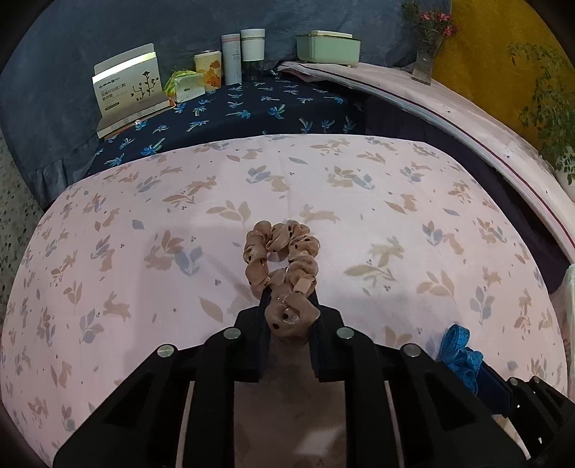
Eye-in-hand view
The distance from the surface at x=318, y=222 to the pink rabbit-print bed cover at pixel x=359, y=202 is 4.5 cm.
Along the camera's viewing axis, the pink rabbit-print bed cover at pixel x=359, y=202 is 17.6 cm out.
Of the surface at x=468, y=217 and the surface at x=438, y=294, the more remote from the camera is the surface at x=468, y=217.
